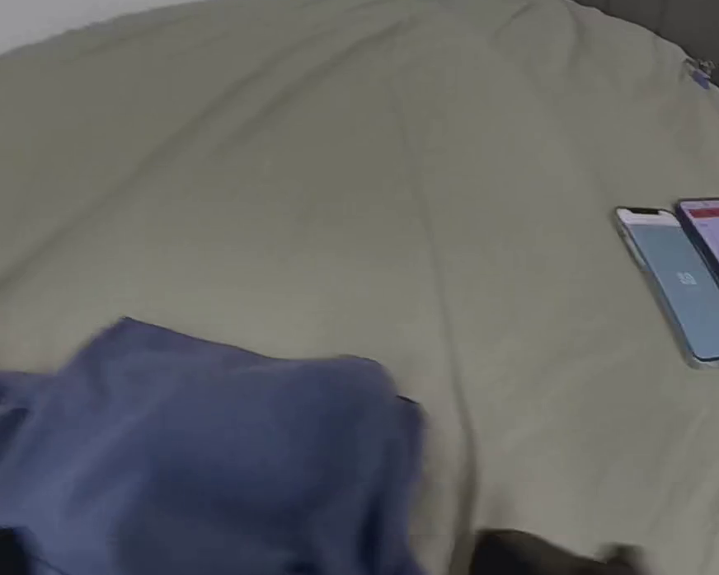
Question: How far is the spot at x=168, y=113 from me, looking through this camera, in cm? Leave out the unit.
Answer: 45.0

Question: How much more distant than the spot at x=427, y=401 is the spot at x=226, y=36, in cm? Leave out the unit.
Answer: 38.5

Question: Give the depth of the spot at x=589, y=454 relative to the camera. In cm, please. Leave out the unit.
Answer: 22.6

